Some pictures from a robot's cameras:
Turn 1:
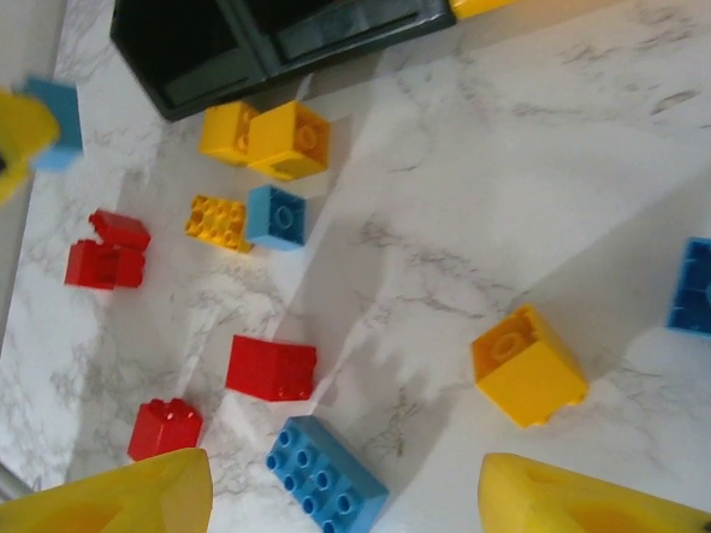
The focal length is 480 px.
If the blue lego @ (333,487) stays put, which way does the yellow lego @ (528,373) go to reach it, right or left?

Left.

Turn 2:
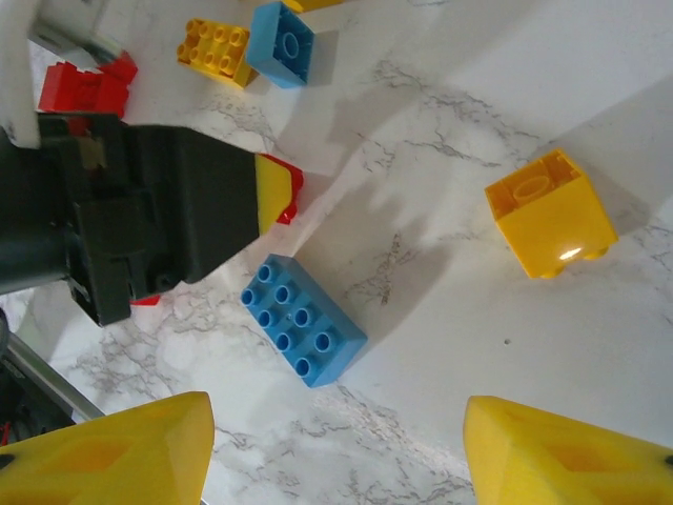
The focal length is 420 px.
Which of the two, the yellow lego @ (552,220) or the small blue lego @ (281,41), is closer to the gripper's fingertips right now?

The yellow lego.

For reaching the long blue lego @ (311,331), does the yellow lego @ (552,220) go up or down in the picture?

Down.

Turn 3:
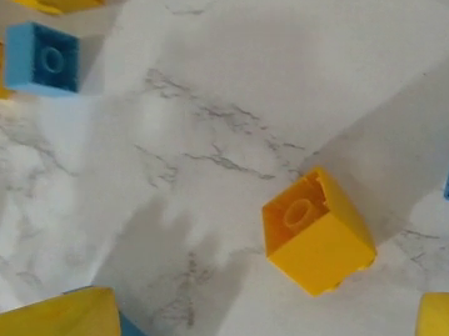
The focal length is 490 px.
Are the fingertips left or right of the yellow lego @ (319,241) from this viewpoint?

Left.

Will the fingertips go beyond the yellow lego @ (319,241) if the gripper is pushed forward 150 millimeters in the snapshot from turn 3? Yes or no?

Yes.

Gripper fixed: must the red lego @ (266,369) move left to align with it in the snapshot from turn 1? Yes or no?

No.

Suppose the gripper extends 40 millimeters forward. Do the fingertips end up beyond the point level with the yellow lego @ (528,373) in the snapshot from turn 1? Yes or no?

No.

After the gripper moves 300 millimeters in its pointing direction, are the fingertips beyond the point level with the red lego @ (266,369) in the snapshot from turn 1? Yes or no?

Yes.

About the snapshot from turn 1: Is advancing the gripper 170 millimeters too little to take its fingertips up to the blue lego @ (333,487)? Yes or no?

No.

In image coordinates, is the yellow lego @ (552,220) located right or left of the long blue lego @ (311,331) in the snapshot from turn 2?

Right.

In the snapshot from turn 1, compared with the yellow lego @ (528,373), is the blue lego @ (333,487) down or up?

Down.

